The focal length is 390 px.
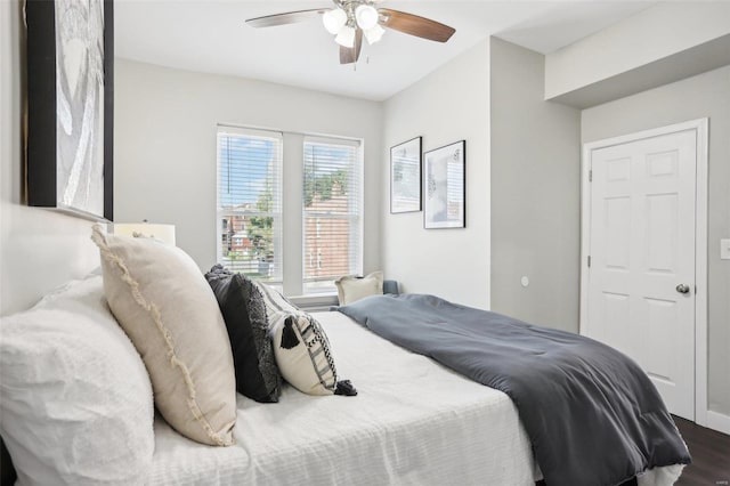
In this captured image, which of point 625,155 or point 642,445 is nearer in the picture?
point 642,445

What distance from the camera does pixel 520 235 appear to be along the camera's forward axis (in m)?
3.17

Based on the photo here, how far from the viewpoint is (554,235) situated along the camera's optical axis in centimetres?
335

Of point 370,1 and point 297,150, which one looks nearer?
point 370,1

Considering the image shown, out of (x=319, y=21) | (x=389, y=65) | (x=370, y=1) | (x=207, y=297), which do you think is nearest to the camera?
(x=207, y=297)

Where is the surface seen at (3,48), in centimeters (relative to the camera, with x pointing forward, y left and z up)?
(74, 68, 37)

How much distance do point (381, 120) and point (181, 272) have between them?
3.73 meters

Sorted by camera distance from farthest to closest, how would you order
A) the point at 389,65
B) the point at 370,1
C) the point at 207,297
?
the point at 389,65, the point at 370,1, the point at 207,297

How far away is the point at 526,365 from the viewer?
135 centimetres

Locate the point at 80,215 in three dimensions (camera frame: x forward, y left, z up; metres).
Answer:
(1.20, 0.88, 0.09)

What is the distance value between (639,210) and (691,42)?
1181 millimetres

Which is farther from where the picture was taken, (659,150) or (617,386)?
(659,150)

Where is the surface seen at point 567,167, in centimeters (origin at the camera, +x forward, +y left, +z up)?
(341, -176, 66)

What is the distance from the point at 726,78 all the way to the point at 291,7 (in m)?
2.90

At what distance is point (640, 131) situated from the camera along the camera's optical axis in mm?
3039

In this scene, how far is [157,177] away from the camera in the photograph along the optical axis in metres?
3.42

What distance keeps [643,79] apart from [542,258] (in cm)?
148

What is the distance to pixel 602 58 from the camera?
112 inches

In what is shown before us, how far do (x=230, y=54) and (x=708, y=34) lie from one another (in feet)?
10.7

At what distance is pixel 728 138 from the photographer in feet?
8.41

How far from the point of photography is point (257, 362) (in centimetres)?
117

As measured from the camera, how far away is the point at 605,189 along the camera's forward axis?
328 cm

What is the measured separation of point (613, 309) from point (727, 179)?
3.98ft
